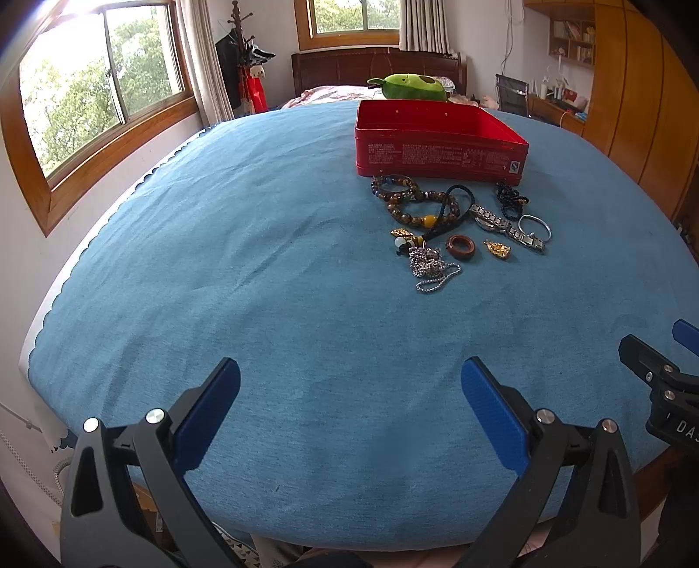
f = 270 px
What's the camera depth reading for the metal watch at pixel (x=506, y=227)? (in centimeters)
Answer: 25.5 centimeters.
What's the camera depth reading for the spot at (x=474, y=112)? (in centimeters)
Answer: 42.3 centimeters.
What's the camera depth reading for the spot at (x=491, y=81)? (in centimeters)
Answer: 200.1 centimeters.
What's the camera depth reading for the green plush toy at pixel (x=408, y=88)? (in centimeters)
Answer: 56.4 centimeters.
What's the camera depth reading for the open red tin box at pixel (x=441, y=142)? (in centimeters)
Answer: 29.5 centimeters.
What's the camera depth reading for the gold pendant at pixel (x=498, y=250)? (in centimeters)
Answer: 23.7 centimeters.
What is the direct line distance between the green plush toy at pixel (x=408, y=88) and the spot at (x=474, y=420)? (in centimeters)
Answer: 75.1 centimeters.
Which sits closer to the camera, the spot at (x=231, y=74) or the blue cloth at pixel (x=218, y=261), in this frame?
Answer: The blue cloth at pixel (x=218, y=261).
